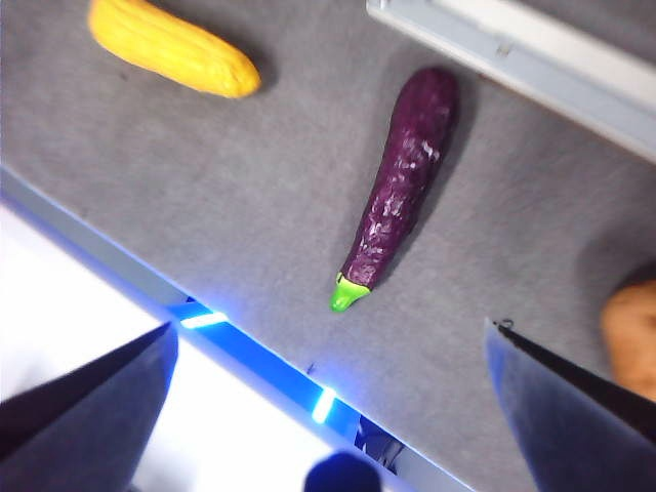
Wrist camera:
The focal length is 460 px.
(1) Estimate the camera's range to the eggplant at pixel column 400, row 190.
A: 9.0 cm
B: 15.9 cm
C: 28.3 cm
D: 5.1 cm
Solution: C
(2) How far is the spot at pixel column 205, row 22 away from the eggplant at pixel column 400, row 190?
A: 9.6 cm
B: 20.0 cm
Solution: B
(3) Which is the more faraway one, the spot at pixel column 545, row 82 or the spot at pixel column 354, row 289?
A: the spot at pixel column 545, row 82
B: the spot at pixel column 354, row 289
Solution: B
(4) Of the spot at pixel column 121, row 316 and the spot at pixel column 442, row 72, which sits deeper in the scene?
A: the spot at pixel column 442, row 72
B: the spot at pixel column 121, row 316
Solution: B
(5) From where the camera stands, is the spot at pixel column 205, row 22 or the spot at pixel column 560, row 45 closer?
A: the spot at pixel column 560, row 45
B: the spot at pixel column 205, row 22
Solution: A
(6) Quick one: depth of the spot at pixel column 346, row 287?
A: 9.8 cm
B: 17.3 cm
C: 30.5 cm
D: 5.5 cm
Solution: C
